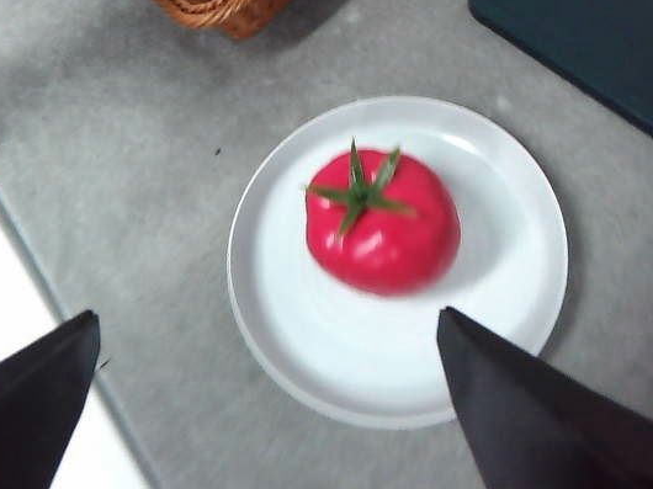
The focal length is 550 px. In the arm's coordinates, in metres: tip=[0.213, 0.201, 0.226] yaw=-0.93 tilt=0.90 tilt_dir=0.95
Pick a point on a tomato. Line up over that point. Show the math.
Tomato: at (383, 230)
Spot straight below the gripper: (399, 414)
Error right in the picture: about 0.008 m, after correcting for the viewing angle (in raw pixels, the point is left of the landing spot)
Error up in the picture: about 0.076 m
Picture right, in the arm's axes = (cos(yaw), sin(yaw)) = (cos(-0.93), sin(-0.93)) = (0.598, -0.802)
Picture up, in the arm's axes = (-sin(yaw), cos(yaw)) = (0.802, 0.598)
Move = error right * picture right + error up * picture up = 0.008 * (0.598, -0.802) + 0.076 * (0.802, 0.598) = (0.066, 0.039) m
Goal = tip + move = (0.213, 0.201) + (0.066, 0.039) = (0.279, 0.240) m
Length of the move = sqrt(0.066^2 + 0.039^2) = 0.077 m
Lined up already (within 0.02 m)? 0.077 >= 0.02, so no
